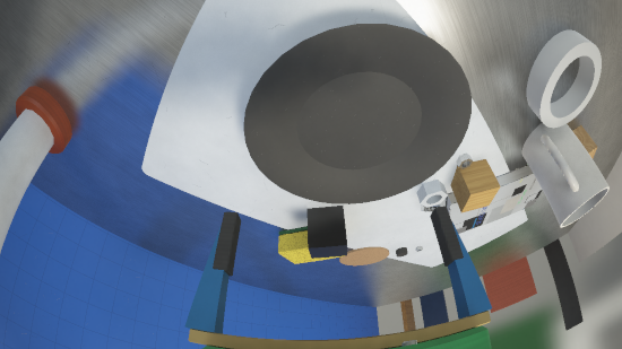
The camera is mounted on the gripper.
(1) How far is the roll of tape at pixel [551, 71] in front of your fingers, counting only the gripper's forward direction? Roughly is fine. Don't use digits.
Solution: eight centimetres
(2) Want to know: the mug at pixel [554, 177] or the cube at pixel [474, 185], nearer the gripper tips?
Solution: the cube
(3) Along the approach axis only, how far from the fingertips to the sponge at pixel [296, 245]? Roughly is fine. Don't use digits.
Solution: eight centimetres
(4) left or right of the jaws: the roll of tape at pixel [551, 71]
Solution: right
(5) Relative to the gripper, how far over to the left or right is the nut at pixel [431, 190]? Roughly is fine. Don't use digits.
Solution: thirteen centimetres to the right
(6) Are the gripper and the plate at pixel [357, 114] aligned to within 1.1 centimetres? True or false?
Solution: false
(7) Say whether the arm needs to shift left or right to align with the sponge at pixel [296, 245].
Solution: left
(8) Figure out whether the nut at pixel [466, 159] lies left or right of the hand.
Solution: right
